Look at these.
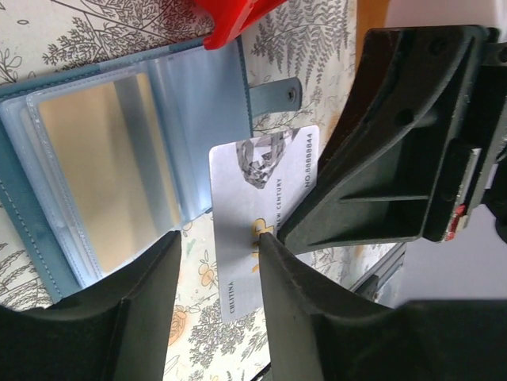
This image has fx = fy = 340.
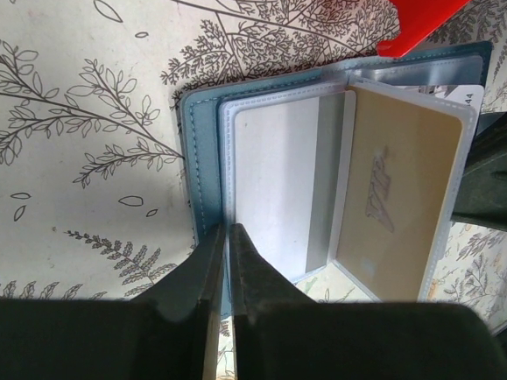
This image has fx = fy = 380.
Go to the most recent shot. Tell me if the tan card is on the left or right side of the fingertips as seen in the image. Right.
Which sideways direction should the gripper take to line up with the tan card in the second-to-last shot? Left.
